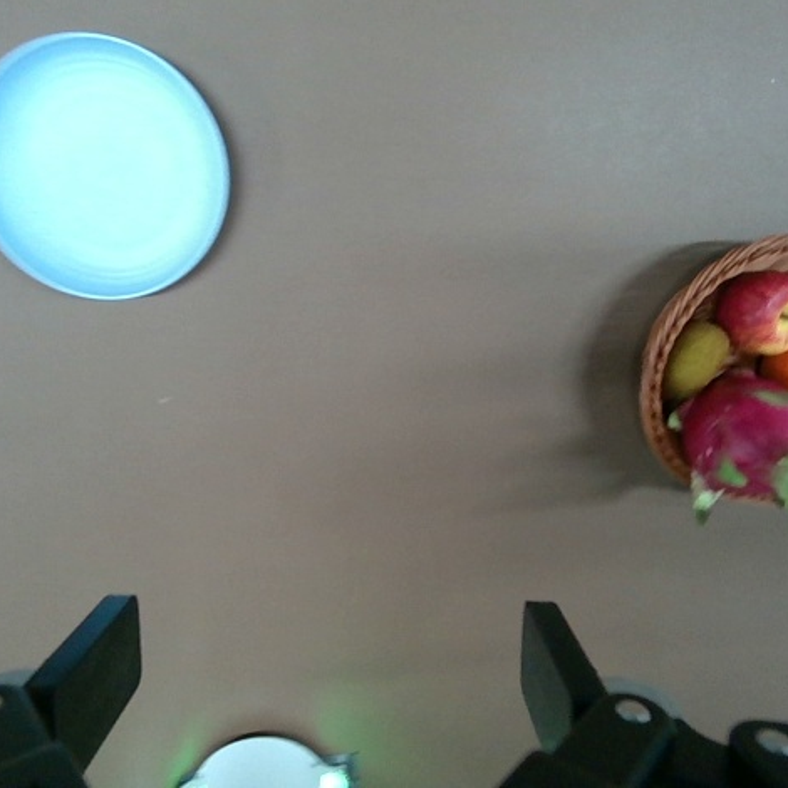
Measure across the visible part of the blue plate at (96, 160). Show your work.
Physical size ≈ 20.0 cm
Opposite edges: (95, 34), (95, 297)
Size in pixels = 297 - 34 = 263 px
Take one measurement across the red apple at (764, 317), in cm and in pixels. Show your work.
Physical size ≈ 6.8 cm
Opposite edges: (764, 272), (764, 352)
Size in pixels = 352 - 272 = 80 px
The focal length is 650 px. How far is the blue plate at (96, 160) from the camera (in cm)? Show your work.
Distance from the camera = focal length × physical size / size in pixels = 650 × 20.0 / 263 = 49.4 cm
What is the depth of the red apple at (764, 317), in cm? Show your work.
Distance from the camera = focal length × physical size / size in pixels = 650 × 6.8 / 80 = 55.2 cm
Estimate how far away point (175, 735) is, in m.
0.696
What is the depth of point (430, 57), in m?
0.525
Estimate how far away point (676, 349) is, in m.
0.557
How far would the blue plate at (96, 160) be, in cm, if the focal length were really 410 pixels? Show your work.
Distance from the camera = focal length × physical size / size in pixels = 410 × 20.0 / 263 = 31.2 cm
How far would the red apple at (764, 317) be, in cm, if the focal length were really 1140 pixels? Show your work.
Distance from the camera = focal length × physical size / size in pixels = 1140 × 6.8 / 80 = 96.9 cm
